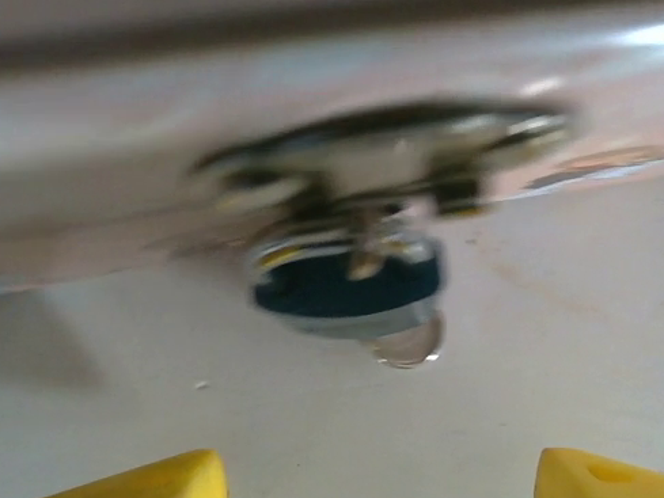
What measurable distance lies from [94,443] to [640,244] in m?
0.118

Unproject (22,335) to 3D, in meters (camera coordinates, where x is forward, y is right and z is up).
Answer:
(0.105, -0.059, -0.017)

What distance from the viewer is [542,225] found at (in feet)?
0.357

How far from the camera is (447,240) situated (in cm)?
10.8

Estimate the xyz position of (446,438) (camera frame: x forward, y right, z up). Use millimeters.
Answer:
(106, 23, -39)

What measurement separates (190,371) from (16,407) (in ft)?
0.109

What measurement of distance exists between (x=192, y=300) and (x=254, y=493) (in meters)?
0.040

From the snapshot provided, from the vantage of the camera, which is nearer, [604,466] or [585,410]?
[604,466]

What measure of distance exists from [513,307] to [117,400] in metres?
0.081

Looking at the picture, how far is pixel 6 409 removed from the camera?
104 millimetres

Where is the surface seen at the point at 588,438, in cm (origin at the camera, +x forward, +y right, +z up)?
(10.6, 5.4, -4.0)

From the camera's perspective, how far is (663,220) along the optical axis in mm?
110

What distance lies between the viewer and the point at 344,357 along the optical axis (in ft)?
0.348

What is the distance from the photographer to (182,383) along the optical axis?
0.105m

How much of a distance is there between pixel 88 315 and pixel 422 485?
0.243ft

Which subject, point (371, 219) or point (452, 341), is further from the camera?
point (452, 341)

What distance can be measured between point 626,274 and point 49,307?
0.117 m

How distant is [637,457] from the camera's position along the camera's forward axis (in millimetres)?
106

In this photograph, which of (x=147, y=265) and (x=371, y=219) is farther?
(x=147, y=265)

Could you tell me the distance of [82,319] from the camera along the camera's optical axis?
4.14 inches

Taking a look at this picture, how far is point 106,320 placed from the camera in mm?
105
